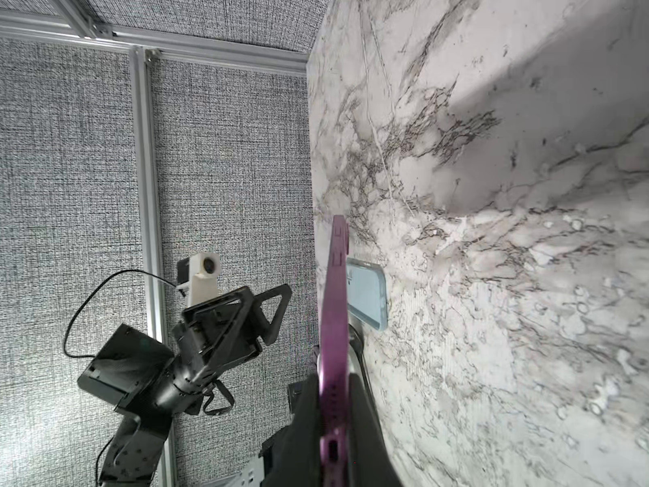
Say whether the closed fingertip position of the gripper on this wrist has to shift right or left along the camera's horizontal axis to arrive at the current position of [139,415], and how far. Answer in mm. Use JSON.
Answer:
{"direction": "left", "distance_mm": 222}

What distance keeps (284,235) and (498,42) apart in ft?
2.081

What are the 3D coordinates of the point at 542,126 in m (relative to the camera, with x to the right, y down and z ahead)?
(0.124, -0.063, 0.147)

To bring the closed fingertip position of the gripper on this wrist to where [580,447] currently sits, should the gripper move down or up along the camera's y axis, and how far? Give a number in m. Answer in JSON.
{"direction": "down", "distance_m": 0.054}

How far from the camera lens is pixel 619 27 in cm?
11.3

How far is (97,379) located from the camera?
0.317 metres

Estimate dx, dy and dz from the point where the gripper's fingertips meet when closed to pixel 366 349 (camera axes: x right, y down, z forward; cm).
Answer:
(6.1, 10.3, 32.0)

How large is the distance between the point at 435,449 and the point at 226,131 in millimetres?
731

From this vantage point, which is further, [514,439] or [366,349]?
[366,349]

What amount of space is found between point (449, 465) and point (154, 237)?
2.225ft

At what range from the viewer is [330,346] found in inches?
3.09

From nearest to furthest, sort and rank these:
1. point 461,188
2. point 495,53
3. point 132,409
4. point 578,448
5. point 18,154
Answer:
1. point 578,448
2. point 495,53
3. point 461,188
4. point 132,409
5. point 18,154

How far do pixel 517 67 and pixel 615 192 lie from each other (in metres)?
0.089

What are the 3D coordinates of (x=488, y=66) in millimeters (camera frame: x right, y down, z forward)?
(112, -114, 177)

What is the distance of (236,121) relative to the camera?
2.334 feet

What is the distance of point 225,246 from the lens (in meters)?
0.721

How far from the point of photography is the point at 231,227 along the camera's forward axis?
0.723 meters

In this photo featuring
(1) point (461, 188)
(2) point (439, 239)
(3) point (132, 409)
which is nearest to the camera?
(1) point (461, 188)

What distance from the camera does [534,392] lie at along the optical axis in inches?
6.45

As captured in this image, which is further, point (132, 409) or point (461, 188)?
point (132, 409)

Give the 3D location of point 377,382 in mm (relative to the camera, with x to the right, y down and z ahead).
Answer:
(75, 181, 383)

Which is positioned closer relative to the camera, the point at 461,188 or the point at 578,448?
the point at 578,448

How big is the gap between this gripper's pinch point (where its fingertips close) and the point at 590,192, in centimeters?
15.1

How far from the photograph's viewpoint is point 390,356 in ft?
1.130

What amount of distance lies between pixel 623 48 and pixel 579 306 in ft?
0.375

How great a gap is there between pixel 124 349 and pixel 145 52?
2.079 ft

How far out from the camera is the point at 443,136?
0.739 feet
